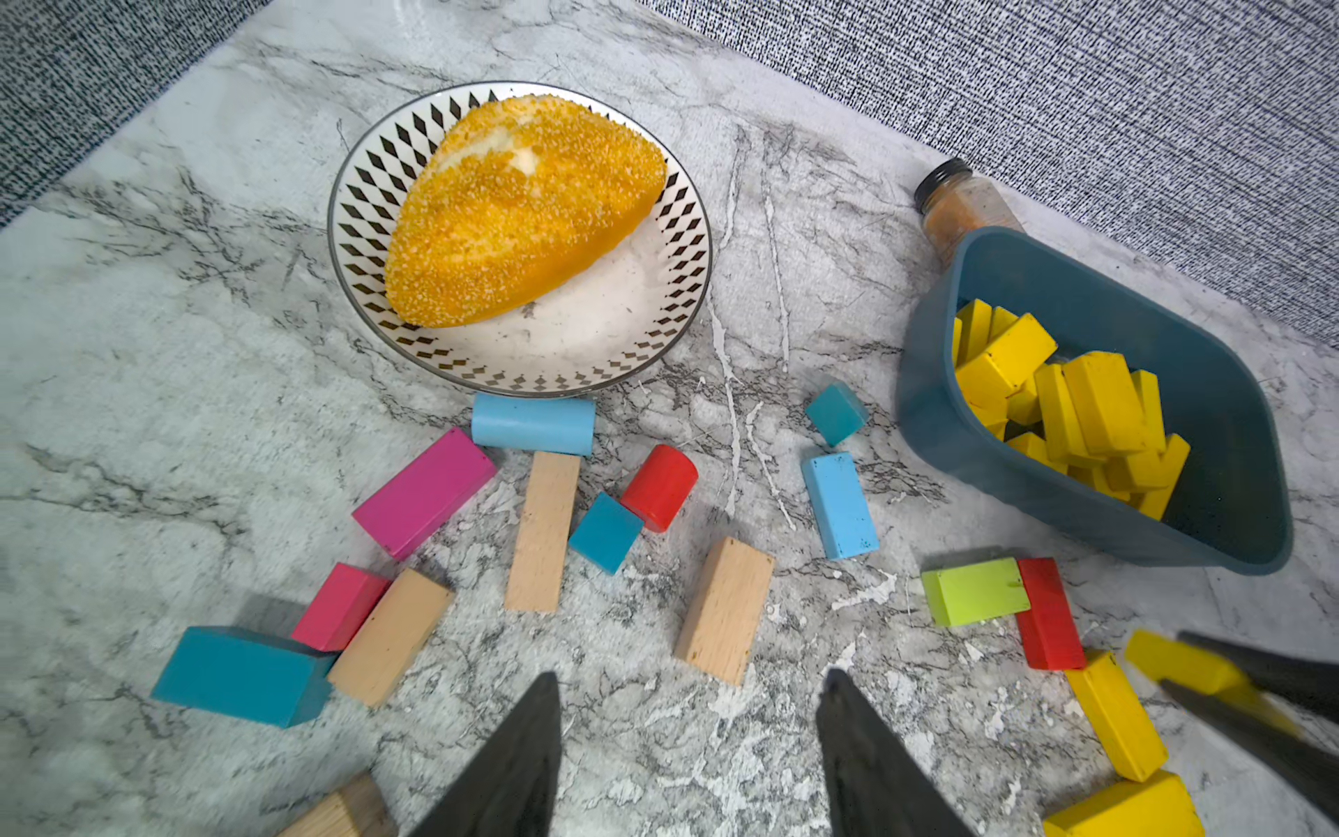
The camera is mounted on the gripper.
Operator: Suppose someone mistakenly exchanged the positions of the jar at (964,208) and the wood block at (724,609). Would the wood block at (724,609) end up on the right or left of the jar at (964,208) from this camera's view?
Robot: right
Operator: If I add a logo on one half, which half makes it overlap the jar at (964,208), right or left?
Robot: right
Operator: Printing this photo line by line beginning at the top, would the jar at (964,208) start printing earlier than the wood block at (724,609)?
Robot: yes
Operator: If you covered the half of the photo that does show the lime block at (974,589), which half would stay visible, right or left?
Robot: left
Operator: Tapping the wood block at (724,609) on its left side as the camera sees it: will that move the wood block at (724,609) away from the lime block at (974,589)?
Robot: no
